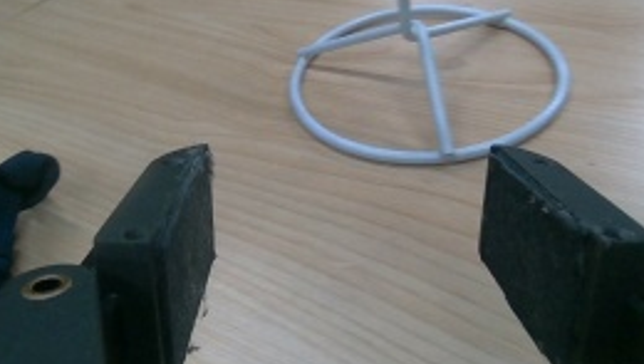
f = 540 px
* **estimated depth of the surface at (412,182):** 223 mm
* **distance from camera to the surface at (288,194):** 227 mm
* **depth reading for the surface at (491,216):** 100 mm
* **depth at the surface at (325,305):** 186 mm
* **point-to-point distance the surface at (325,305)–the surface at (234,362):** 35 mm
